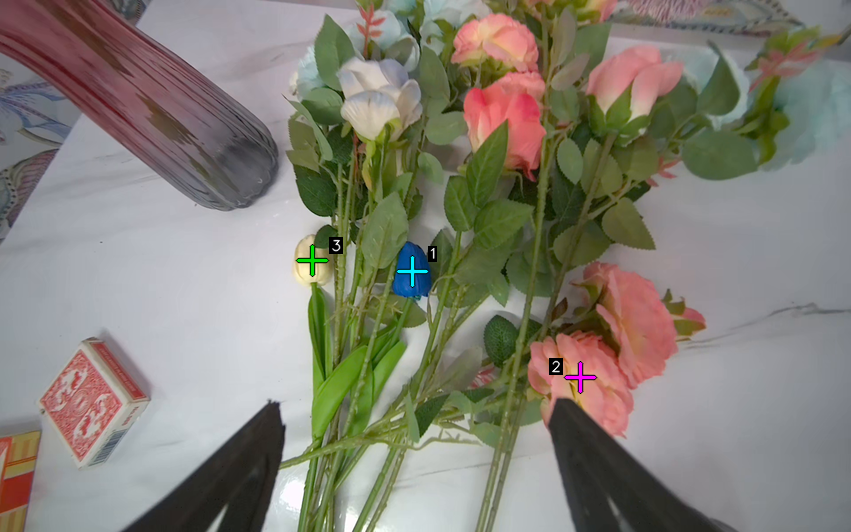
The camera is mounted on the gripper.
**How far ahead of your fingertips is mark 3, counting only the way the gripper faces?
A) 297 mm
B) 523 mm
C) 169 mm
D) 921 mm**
C) 169 mm

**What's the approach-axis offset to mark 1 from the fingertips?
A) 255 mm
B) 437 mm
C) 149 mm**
C) 149 mm

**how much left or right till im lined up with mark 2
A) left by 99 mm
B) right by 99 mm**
B) right by 99 mm

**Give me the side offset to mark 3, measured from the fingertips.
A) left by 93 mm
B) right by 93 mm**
A) left by 93 mm

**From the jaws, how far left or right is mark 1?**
Left by 5 mm

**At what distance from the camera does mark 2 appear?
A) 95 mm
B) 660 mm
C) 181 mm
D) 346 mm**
C) 181 mm

